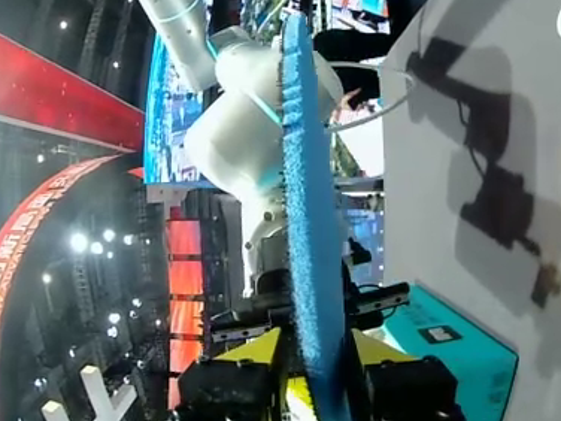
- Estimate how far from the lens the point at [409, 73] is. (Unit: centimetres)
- Estimated at 64.4 centimetres.
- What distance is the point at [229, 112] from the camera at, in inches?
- It's 12.9 inches away.
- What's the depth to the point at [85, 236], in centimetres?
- It's 467.2 centimetres away.
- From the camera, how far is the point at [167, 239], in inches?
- It's roughly 247.9 inches from the lens.
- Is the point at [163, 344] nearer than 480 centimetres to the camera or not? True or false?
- false
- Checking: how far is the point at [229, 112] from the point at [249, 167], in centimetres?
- 6.5 centimetres or so.
